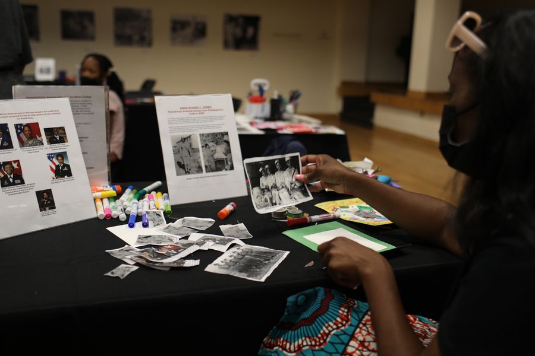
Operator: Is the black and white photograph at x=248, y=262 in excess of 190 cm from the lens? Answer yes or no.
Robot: no
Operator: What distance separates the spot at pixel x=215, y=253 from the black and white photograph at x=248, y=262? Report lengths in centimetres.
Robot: about 8.2 cm
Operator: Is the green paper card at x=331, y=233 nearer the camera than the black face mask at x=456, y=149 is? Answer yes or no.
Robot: no
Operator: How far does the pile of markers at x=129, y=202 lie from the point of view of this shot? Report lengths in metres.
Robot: about 1.725 m
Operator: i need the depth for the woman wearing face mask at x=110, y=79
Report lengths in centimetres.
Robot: about 329.4 cm
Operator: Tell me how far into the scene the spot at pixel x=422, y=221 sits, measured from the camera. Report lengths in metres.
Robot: about 1.567 m
